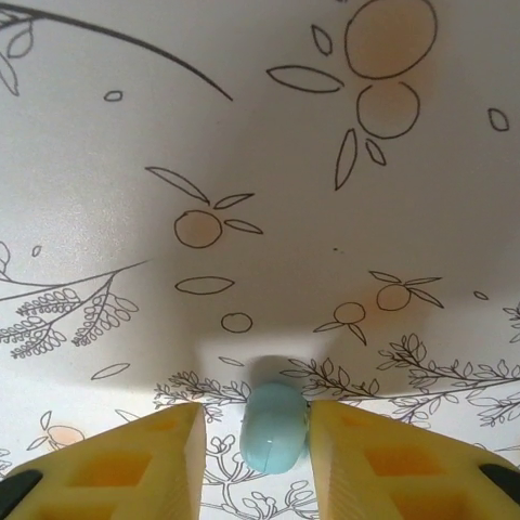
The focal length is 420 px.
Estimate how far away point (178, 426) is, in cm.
7.8
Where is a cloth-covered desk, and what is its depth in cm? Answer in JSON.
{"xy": [229, 142], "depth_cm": 6.8}
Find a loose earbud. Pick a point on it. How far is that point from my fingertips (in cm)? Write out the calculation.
Where the fingertips would meet: pixel (257, 420), depth: about 9.3 cm
Loose earbud: pixel (273, 428), depth: about 9.2 cm
Ahead = object depth - fingertip depth = 9.2 - 9.3 = -0.1 cm
Right of the fingertips: about 0.3 cm
Down from the fingertips: about 0.1 cm
Total distance = sqrt(ahead^2 + right^2 + down^2) = sqrt((-0.1)^2 + 0.3^2 + 0.1^2) = 0.3 cm
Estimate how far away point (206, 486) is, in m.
0.121
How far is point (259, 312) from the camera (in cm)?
8.6
